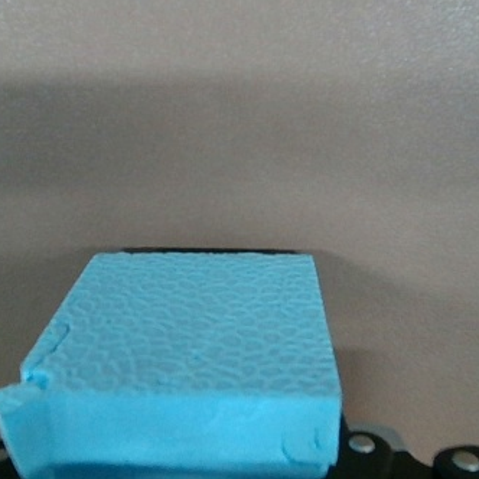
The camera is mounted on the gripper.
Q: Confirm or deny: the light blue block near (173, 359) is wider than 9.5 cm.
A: No.
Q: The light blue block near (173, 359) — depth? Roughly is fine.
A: Around 11 cm.
